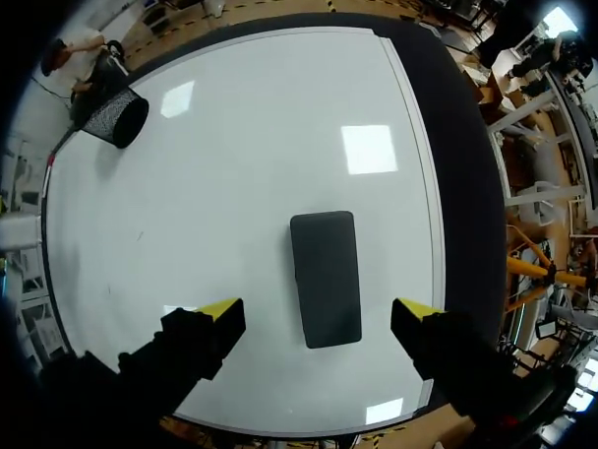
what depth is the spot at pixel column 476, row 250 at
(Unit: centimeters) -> 18.0 centimeters
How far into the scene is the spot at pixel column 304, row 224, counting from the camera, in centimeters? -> 14.9 centimeters
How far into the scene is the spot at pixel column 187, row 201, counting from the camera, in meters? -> 0.197 meters
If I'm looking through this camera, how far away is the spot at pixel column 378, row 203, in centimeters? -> 18.7 centimeters
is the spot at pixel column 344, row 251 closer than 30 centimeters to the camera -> Yes
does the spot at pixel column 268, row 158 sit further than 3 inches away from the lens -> Yes
